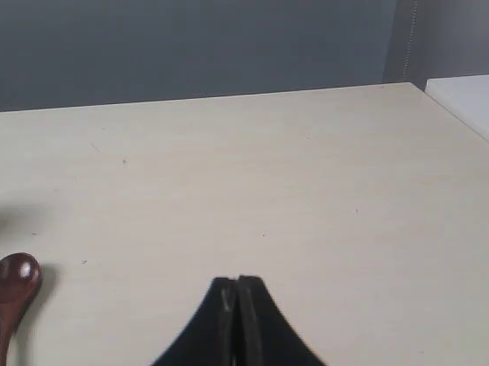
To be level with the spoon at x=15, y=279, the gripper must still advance 200 mm.
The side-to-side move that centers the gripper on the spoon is 176 mm left.
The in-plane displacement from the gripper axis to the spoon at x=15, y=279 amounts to 176 mm left and 114 mm down.
